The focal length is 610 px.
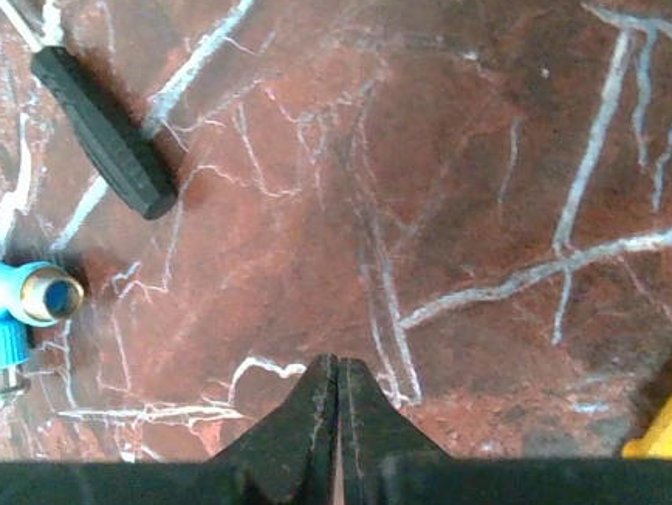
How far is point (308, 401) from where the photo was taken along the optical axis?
106 mm

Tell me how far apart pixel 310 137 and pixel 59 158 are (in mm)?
129

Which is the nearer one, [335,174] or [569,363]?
[569,363]

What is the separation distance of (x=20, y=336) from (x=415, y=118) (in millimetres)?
232

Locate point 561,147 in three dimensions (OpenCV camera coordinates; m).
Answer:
(0.052, -0.024, 0.141)

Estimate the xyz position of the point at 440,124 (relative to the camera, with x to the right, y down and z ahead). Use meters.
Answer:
(0.027, -0.032, 0.156)

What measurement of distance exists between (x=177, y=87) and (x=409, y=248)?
0.097 m

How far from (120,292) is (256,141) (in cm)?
10.3

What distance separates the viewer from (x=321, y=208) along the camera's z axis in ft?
0.603

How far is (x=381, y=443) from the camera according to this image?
0.285 ft

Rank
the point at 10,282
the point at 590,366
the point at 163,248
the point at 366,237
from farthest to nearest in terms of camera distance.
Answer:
the point at 10,282 → the point at 163,248 → the point at 366,237 → the point at 590,366

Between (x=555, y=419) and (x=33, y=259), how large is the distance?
24.1cm

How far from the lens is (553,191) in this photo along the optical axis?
14.4 centimetres

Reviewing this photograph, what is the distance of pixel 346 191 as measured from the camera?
6.98 inches

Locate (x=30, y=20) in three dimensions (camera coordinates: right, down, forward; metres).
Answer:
(-0.117, -0.089, 0.239)

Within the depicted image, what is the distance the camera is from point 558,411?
0.514ft

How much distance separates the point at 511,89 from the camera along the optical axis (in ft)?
0.473

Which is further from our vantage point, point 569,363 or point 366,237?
point 366,237

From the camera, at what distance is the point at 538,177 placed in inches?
5.72

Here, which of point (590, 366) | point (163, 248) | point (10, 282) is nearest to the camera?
point (590, 366)

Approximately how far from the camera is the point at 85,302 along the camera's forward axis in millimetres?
270

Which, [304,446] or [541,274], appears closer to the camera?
[304,446]

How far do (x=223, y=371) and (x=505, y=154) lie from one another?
13.4cm
